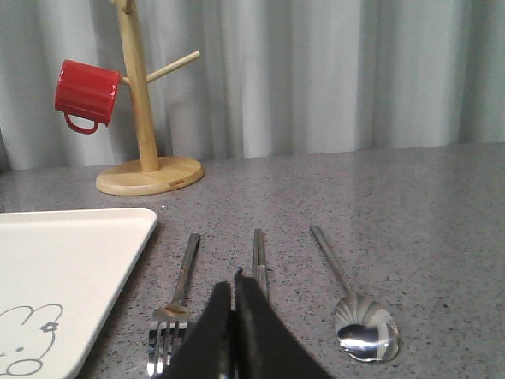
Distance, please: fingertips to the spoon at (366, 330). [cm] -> 17
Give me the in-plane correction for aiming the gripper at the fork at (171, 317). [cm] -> left by 4, then down by 9
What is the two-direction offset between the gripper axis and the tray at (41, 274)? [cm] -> left by 16, then down by 12
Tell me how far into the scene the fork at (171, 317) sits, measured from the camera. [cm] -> 26
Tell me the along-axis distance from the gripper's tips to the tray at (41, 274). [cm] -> 21
